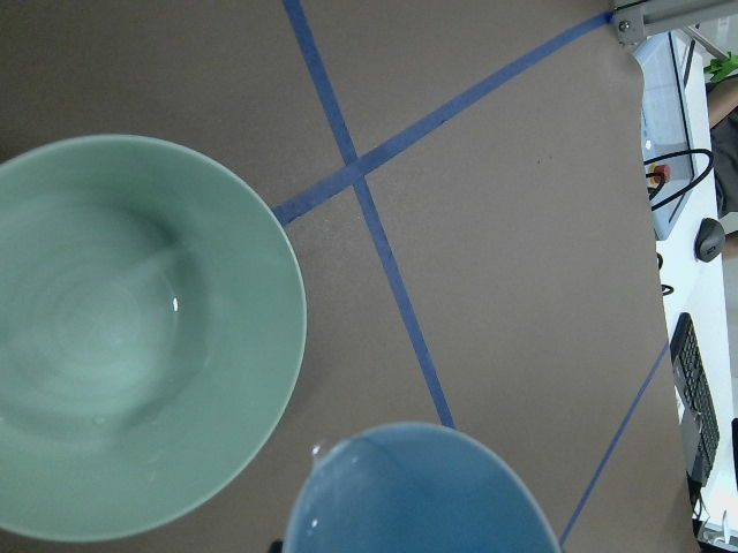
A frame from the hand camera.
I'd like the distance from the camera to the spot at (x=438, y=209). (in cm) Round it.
33 cm

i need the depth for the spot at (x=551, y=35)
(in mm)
417 mm

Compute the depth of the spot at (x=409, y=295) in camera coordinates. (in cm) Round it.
31 cm

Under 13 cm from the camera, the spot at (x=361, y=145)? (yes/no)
No

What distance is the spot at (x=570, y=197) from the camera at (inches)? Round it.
18 in

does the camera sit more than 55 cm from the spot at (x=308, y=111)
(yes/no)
No

